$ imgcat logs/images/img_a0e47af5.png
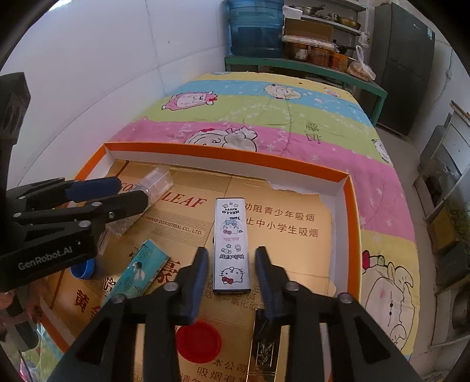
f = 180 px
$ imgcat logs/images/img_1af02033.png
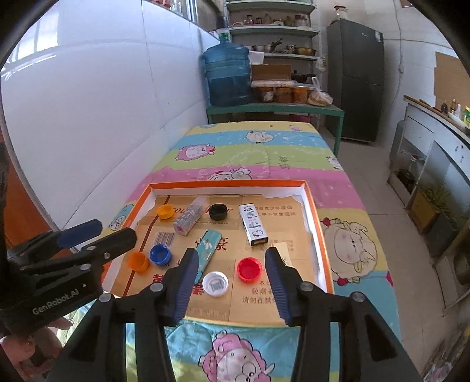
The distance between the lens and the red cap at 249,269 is 21.6 cm.
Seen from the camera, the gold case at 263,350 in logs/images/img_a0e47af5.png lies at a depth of 8.1 cm.
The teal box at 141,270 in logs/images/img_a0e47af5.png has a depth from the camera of 11.4 cm.
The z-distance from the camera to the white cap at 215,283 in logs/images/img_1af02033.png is 20.5 cm.
